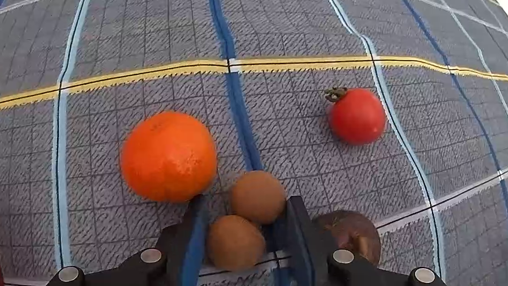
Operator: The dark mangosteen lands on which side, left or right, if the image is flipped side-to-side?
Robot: left
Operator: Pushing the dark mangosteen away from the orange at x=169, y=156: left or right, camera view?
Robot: right
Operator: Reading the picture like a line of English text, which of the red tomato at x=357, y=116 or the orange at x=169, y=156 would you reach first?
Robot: the orange
